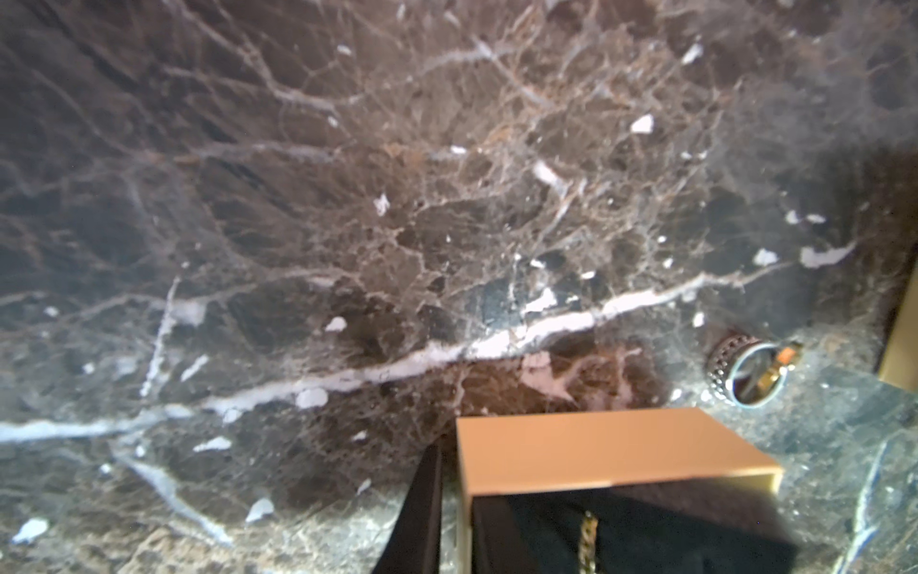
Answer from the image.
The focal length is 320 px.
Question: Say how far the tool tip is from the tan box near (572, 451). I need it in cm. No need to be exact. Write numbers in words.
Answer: four centimetres

